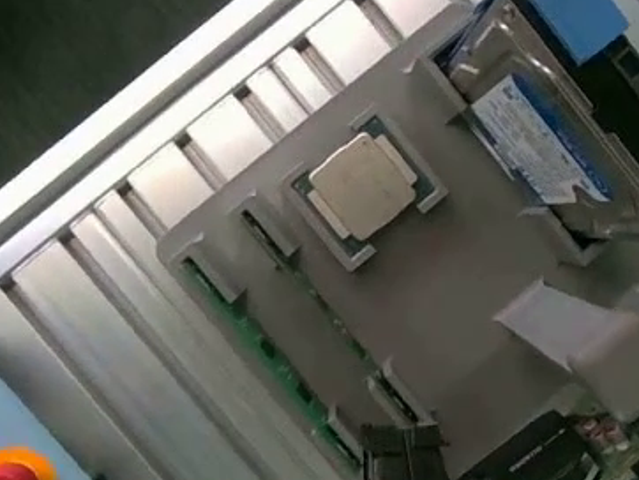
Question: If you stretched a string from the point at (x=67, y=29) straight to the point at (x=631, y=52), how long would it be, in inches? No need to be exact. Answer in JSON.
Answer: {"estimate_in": 47}

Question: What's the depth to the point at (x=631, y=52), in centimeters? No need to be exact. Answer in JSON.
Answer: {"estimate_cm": 21}

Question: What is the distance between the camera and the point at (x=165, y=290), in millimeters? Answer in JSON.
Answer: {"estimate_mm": 374}

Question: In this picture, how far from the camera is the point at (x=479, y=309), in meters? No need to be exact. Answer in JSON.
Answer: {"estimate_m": 0.36}

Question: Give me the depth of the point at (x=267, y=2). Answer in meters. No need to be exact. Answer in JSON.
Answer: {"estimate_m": 0.37}

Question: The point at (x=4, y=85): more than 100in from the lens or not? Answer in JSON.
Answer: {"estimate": false}

